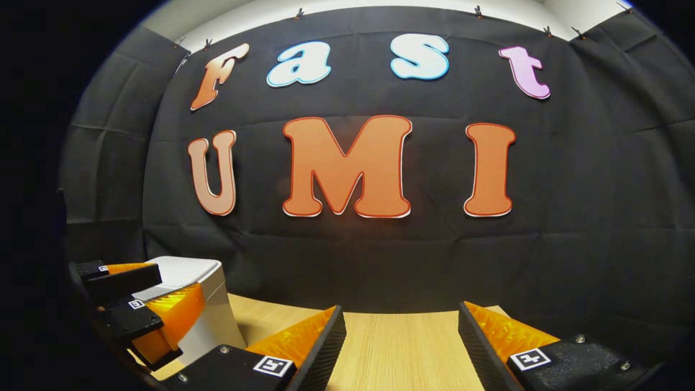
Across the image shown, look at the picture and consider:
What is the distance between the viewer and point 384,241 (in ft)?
2.014

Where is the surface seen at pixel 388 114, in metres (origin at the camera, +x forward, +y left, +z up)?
(0.616, -0.108, 0.264)

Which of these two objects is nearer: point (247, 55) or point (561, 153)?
point (561, 153)

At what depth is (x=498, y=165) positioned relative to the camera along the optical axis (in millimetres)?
559

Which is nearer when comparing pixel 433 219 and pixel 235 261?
pixel 433 219

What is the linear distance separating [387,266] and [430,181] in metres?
0.302

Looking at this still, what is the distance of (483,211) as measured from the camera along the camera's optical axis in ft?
1.858

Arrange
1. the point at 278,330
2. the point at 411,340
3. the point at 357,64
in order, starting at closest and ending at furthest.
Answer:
the point at 411,340, the point at 278,330, the point at 357,64

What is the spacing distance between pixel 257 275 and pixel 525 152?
3.264ft

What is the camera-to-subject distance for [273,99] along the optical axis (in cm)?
68.4

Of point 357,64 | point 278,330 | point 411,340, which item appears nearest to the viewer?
point 411,340

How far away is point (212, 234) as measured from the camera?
2.304 ft

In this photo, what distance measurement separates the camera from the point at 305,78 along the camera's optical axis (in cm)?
68.0

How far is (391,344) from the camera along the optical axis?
1.555ft

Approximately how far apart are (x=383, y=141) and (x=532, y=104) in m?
0.570

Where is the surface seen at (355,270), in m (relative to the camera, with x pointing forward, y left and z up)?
(0.637, -0.018, -0.246)

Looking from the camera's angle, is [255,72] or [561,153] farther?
[255,72]

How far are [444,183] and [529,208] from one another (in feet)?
0.994

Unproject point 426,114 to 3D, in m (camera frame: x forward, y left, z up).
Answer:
(0.601, -0.218, 0.272)

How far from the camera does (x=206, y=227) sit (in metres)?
0.699

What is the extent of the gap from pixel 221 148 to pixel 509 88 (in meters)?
1.010

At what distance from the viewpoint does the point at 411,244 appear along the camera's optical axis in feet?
1.980

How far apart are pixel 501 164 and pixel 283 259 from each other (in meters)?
0.740
